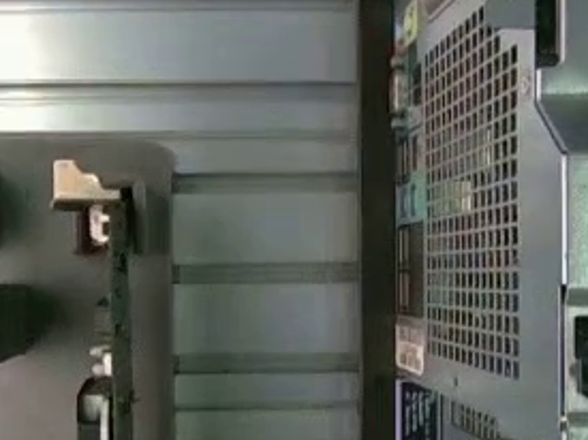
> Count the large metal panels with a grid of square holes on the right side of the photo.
There is one large metal panel with a grid of square holes.
> Which is further off, the point at (499,257) or the point at (424,415)?
point at (424,415)
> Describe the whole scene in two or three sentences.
A ridged, silvery-gray surface fills the middle and upper left of the view. On the right is what looks like the metal casing of a computer, with a grid of square holes and a row of ports along its edge. On the lower left, a thin board with a metal bracket at its top stands over a dark gray area with rounded corners.
> Say the depth of the spot @ (116,381). (Unit: mm) Roughly is fine.
279
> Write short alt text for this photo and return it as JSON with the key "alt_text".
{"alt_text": "Close view of a perforated metal computer case beside a ridged metallic surface, with a circuit board seen edge-on at left."}
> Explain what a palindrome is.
A palindrome is a word or phrase that reads the same forwards and backwards, such as "level".
> What's the range from the camera to the point at (542,56)? (Unit: mm) Roughly is fine.
230
